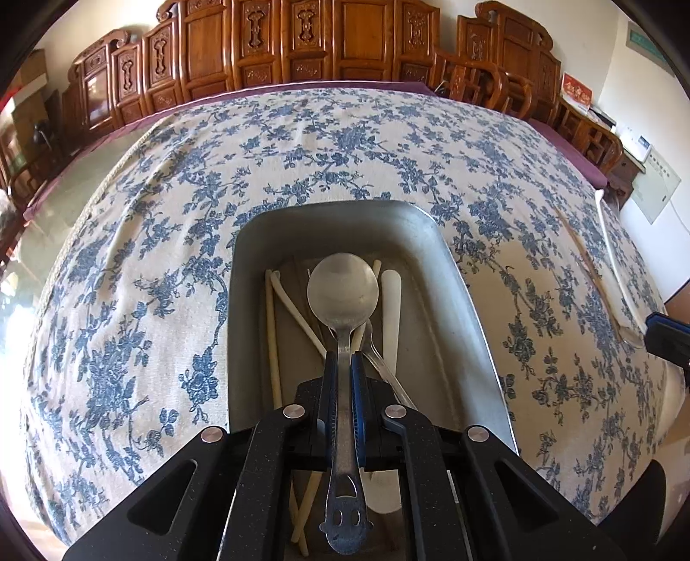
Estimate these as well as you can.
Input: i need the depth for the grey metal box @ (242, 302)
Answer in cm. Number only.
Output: 13.7
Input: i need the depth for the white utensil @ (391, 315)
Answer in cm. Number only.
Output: 17.1
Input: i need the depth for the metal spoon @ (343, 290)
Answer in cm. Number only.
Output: 15.4
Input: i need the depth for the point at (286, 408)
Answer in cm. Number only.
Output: 8.1
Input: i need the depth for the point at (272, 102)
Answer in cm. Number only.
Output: 40.8
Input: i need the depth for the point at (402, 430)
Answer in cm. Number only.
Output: 7.2
